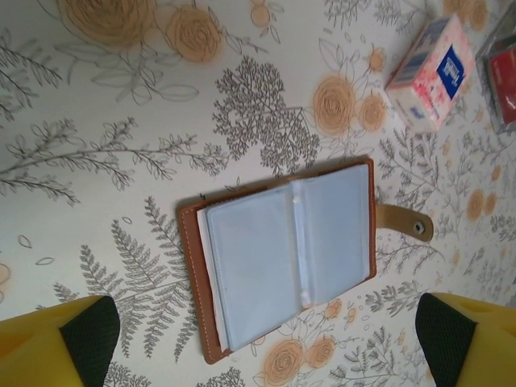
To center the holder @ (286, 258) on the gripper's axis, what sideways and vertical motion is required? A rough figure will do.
The gripper should go 1 inch right and 2 inches down.

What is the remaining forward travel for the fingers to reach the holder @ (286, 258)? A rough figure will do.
4 inches or so.

